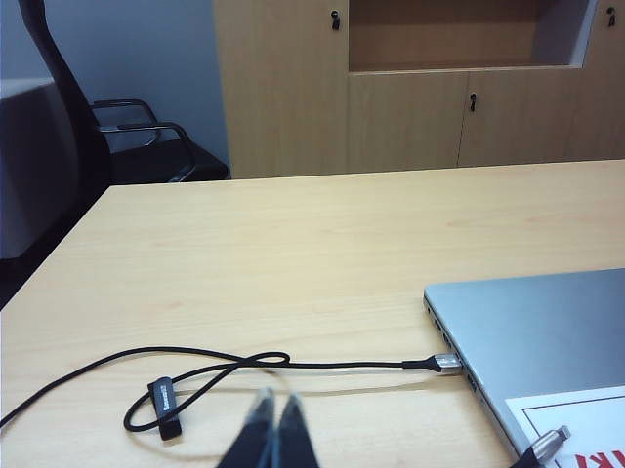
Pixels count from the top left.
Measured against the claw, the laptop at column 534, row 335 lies right.
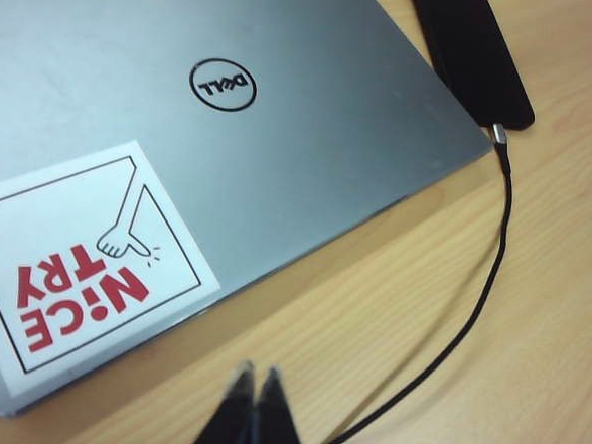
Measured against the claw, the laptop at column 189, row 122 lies left.
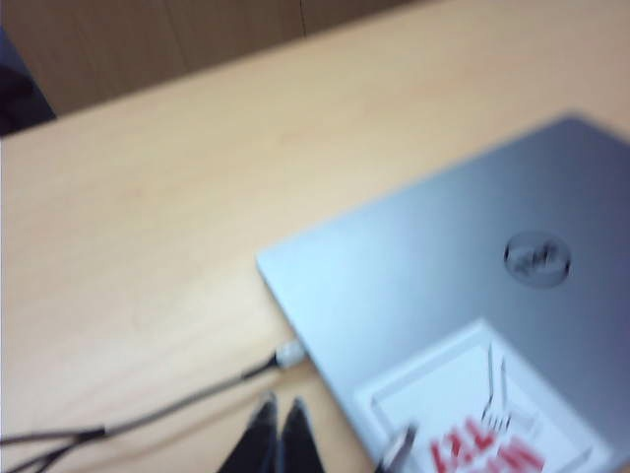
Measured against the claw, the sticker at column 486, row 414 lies right.
